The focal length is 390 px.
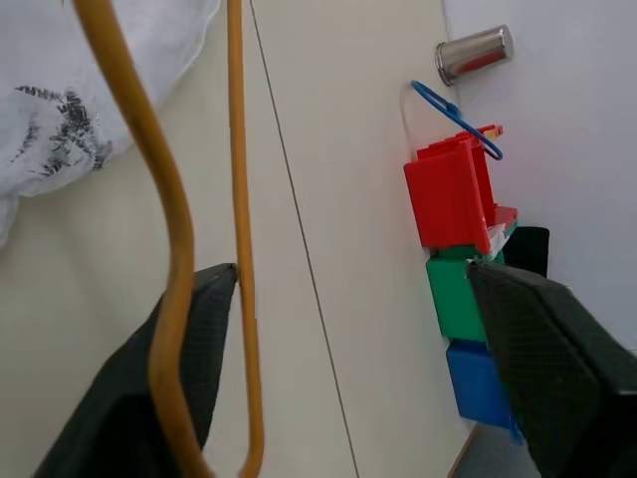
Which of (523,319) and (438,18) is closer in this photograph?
(523,319)

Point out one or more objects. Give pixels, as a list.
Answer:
- hanger (169,199)

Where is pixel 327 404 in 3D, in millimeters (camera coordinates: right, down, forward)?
(10, 135, 316)

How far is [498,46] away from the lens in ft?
1.682

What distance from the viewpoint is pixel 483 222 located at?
1.402 ft

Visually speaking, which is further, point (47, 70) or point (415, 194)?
point (415, 194)

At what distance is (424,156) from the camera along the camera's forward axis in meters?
0.461

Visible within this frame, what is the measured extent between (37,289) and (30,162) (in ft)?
0.175

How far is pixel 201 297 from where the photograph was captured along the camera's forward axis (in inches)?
3.02

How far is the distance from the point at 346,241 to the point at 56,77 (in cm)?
25.3

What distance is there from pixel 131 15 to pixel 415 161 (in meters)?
0.339

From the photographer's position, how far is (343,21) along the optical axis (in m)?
0.372

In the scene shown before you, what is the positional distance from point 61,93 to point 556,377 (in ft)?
0.569

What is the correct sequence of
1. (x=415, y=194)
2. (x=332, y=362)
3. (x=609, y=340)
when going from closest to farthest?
(x=609, y=340) < (x=332, y=362) < (x=415, y=194)

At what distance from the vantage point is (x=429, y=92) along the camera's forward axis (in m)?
0.510

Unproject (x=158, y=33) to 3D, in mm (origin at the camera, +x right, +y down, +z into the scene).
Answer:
(-73, -96, 181)

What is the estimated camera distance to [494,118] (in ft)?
1.908

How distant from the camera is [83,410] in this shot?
0.194 feet
